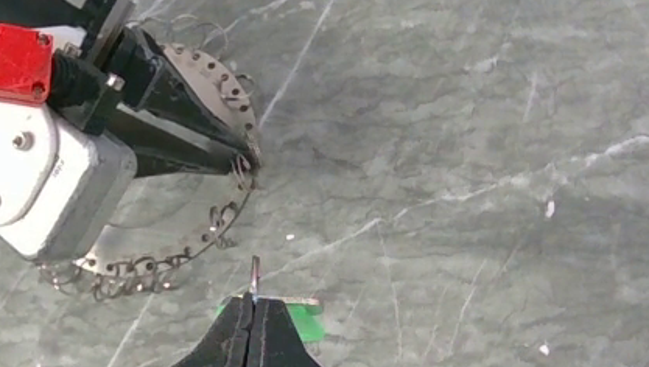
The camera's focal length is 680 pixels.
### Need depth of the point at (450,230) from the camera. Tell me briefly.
The point at (450,230) is at a depth of 340 mm.

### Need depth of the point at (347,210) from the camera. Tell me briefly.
The point at (347,210) is at a depth of 352 mm.

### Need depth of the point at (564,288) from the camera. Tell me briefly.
The point at (564,288) is at a depth of 323 mm.

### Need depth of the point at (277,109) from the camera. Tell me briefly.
The point at (277,109) is at a depth of 377 mm.

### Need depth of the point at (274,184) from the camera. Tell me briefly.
The point at (274,184) is at a depth of 363 mm.

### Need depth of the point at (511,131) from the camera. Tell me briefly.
The point at (511,131) is at a depth of 352 mm.

